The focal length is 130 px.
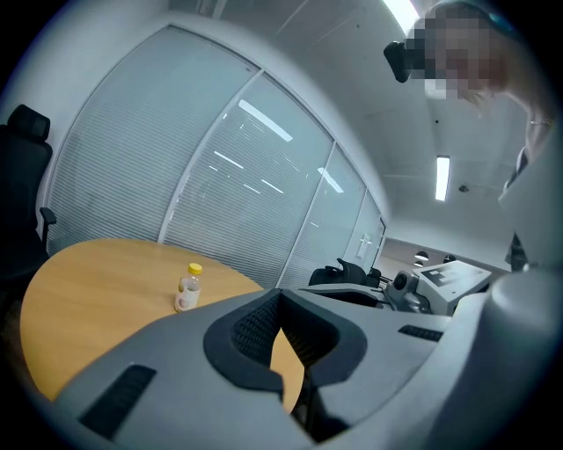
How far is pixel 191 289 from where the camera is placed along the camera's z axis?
332mm

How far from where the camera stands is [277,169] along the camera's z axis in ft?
3.677

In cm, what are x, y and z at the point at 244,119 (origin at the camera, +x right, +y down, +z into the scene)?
(-28.8, -84.3, 87.4)

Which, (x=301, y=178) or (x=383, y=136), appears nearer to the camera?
(x=301, y=178)

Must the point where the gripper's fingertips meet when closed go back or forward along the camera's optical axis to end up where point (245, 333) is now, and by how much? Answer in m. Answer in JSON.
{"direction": "back", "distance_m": 0.045}

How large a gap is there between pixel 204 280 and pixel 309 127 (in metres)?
1.614

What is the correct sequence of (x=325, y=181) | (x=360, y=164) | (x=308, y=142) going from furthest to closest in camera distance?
1. (x=360, y=164)
2. (x=325, y=181)
3. (x=308, y=142)

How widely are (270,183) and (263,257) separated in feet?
2.203

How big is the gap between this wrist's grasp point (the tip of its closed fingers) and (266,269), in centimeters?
121.4

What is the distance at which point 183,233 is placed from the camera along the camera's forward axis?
81.5 centimetres

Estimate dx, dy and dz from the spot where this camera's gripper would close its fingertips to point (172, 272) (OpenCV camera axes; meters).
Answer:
(-0.518, 0.166, 0.395)

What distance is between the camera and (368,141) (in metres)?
1.968

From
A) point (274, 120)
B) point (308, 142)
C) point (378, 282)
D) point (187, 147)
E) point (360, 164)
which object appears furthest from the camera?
point (378, 282)

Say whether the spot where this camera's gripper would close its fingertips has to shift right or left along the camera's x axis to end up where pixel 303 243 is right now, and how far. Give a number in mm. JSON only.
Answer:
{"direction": "right", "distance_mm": 232}

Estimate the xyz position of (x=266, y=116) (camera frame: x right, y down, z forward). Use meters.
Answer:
(-0.124, -0.949, 0.959)

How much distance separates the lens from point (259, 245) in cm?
116.6

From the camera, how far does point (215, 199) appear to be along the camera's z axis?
35.43 inches

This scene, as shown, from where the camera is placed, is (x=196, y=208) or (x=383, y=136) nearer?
(x=196, y=208)

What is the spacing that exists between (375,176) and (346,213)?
4.350ft

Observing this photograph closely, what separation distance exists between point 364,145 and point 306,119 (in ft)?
4.717

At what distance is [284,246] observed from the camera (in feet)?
4.334

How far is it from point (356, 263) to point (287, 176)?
2.276 m

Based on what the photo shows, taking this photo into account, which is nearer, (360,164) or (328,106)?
(328,106)

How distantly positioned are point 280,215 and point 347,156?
1.322m

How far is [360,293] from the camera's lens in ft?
0.434

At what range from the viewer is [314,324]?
66mm

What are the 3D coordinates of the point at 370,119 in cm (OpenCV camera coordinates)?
(163.8, -194.1, 177.3)
